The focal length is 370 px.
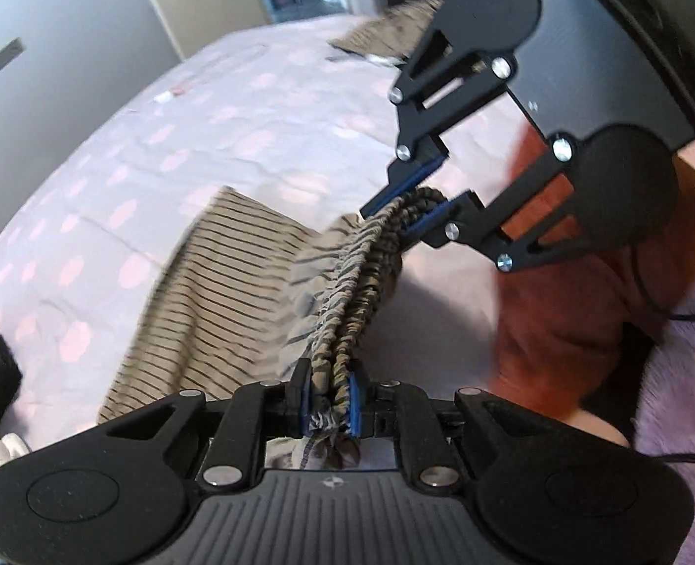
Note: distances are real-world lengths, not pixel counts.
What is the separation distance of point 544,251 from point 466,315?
6.23 inches

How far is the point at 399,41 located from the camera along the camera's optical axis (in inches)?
24.53

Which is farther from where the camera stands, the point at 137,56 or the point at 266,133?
the point at 137,56

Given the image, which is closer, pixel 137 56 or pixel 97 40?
pixel 97 40

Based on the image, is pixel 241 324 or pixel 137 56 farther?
pixel 137 56

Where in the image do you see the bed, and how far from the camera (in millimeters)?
[98,158], 788 millimeters

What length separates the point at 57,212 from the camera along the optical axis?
67.8 cm

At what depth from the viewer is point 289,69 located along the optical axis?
751 millimetres

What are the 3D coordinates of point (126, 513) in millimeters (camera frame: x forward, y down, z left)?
(44, 39, 36)

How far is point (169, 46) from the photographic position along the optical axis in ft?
4.978

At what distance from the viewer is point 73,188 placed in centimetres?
73.2

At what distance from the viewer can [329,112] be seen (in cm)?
58.7

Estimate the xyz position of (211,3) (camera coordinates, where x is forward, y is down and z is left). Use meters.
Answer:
(1.537, -1.591, 0.755)

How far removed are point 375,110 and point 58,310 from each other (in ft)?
2.040

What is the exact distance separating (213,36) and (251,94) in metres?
1.487

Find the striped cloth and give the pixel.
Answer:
(212, 267)

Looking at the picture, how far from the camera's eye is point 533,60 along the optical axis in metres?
0.135

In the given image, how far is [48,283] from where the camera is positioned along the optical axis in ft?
1.688

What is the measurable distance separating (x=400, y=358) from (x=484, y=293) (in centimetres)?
10.3

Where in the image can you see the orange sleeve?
(573,306)
